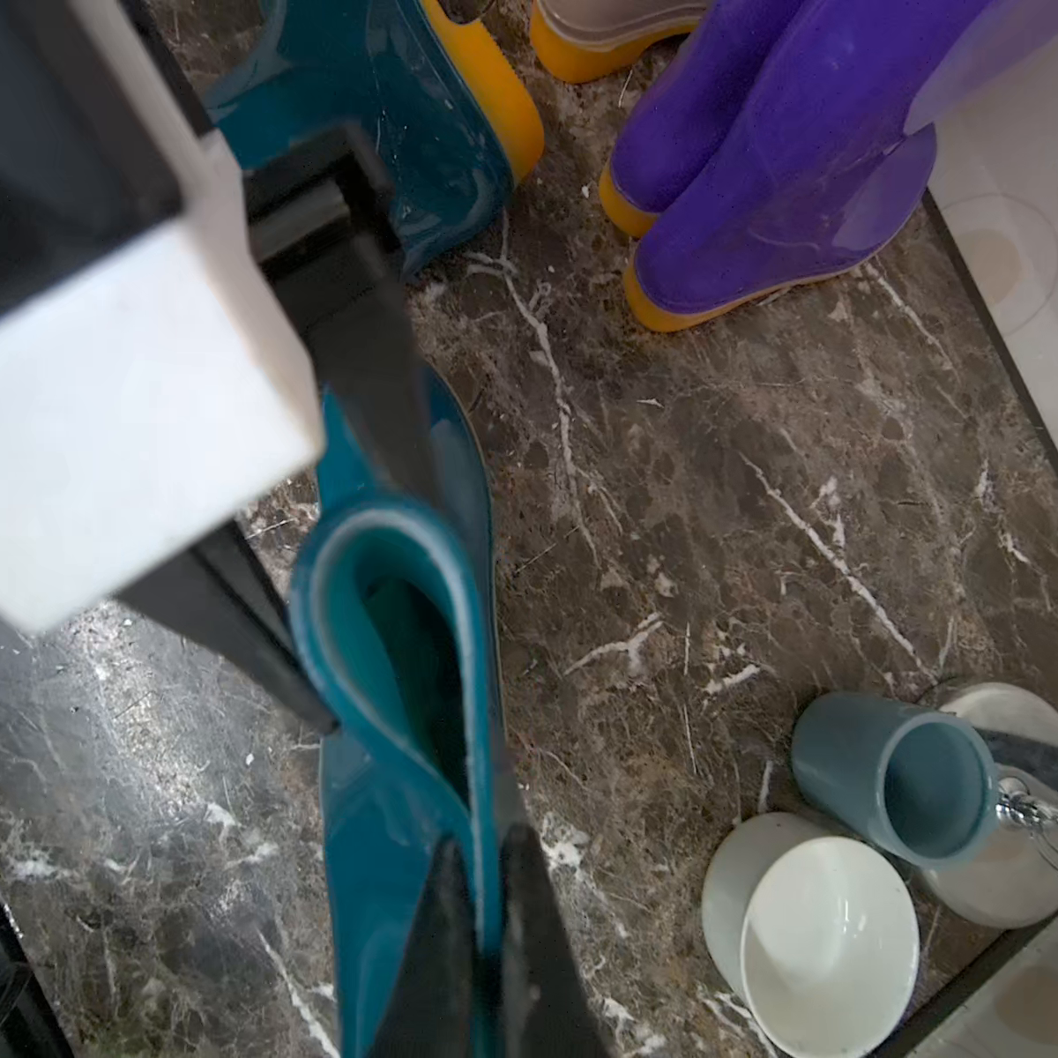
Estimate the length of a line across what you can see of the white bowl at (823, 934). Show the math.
Real span ≈ 11.1 cm
Opposite edges: (731, 989), (897, 874)
Apparent span = √((897 - 731)² + (989 - 874)²) = 202 px
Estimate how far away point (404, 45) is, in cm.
31.2
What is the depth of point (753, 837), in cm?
34.8
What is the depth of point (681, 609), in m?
0.38
